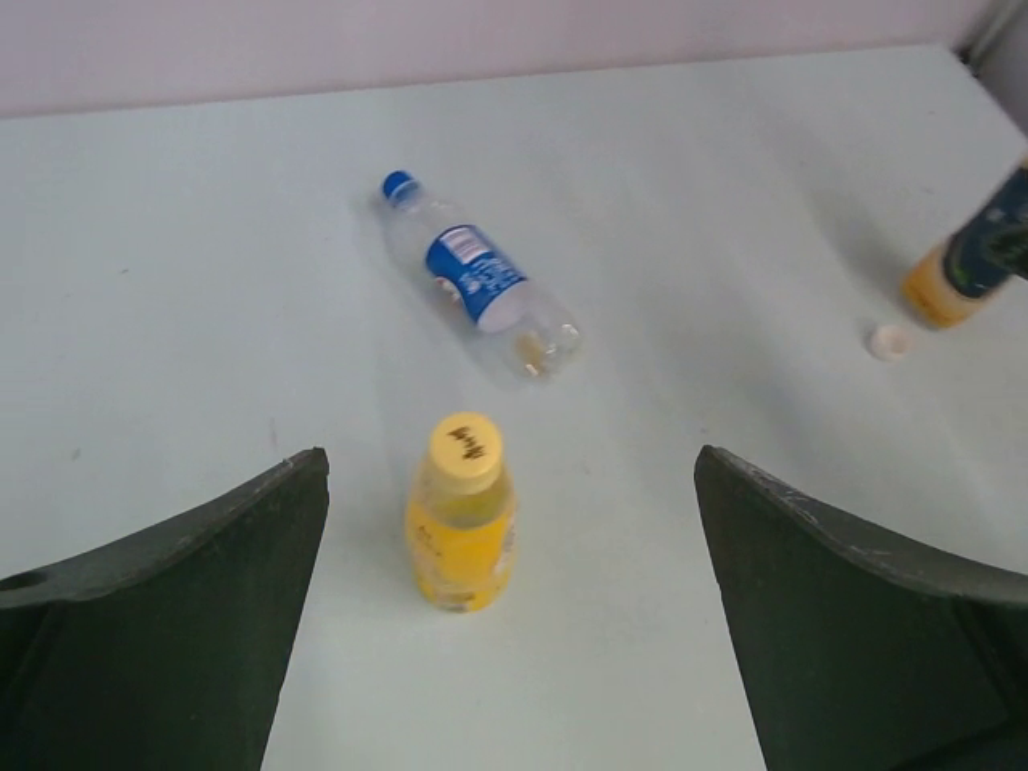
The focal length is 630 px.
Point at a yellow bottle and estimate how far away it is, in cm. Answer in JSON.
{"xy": [461, 505], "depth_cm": 26.7}
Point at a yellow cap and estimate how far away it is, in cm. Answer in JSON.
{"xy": [466, 445], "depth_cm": 24.9}
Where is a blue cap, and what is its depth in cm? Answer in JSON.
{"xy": [391, 185], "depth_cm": 56.0}
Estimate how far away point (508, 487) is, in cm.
29.1
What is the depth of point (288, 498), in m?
0.13
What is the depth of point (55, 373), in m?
0.49
